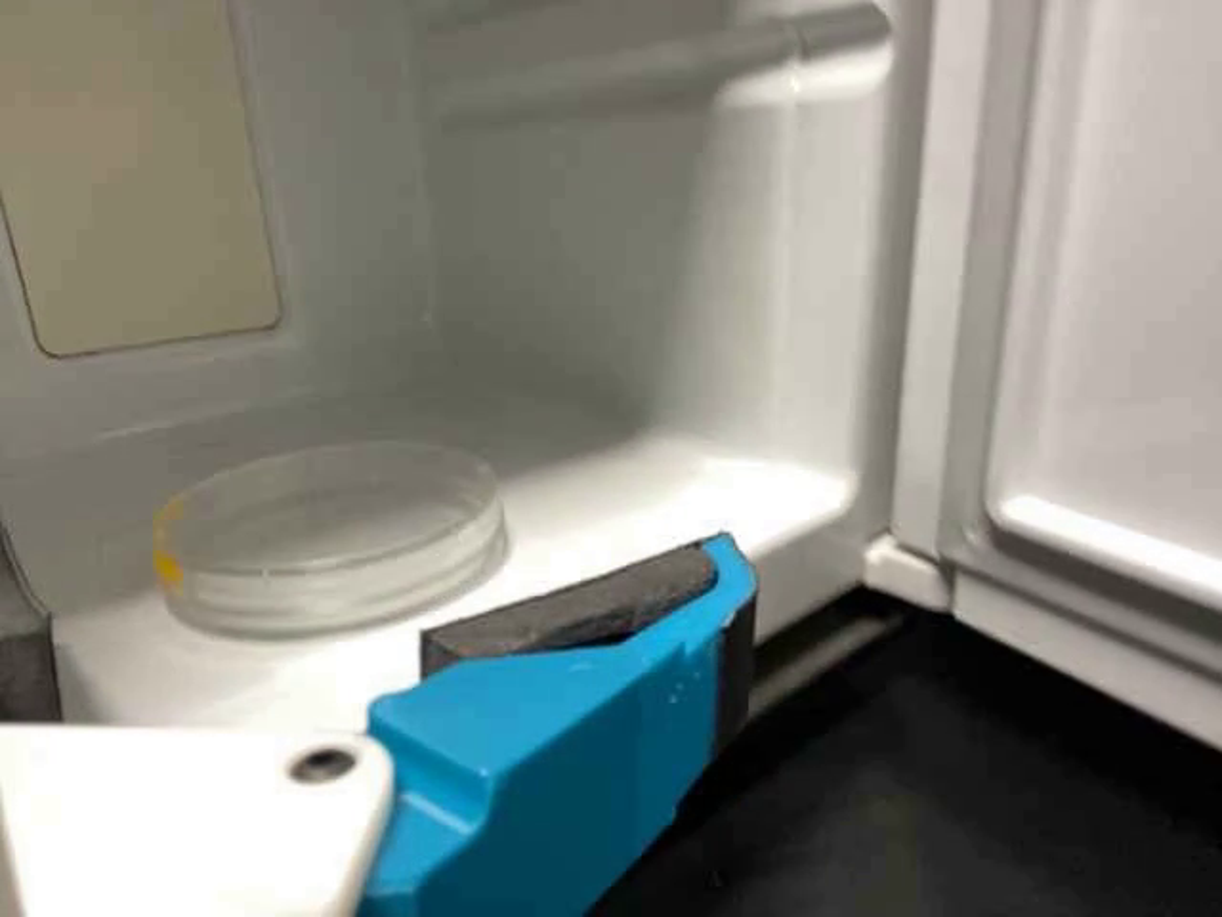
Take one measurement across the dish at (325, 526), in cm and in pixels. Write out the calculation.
Actual span ~ 9.1 cm
Edge pixels: (156, 568), (502, 510)
Apparent span = sqrt((502 - 156)**2 + (568 - 510)**2) = 351 px
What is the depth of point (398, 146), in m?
0.44
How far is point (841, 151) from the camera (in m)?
0.24
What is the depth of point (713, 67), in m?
0.27
